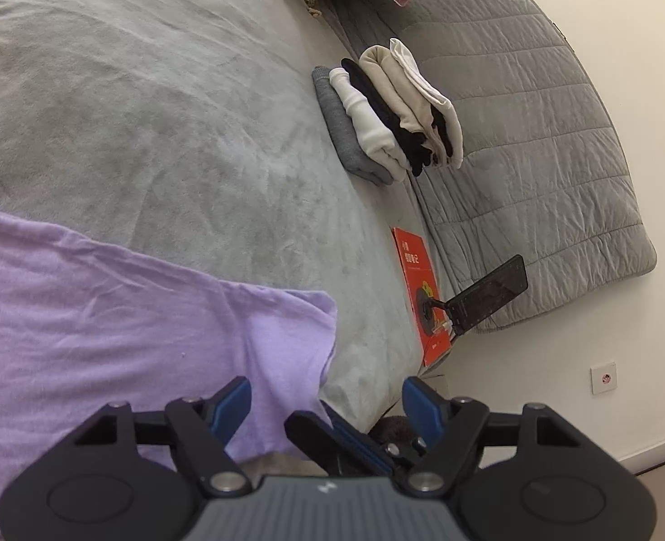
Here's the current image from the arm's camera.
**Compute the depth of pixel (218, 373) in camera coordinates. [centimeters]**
16.7 cm

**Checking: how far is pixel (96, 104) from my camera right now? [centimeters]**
14.3 cm

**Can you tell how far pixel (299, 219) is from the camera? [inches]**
12.1 in

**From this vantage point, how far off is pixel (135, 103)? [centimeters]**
17.0 cm

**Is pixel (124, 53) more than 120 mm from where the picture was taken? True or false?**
true

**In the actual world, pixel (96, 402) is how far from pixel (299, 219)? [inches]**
9.2 in

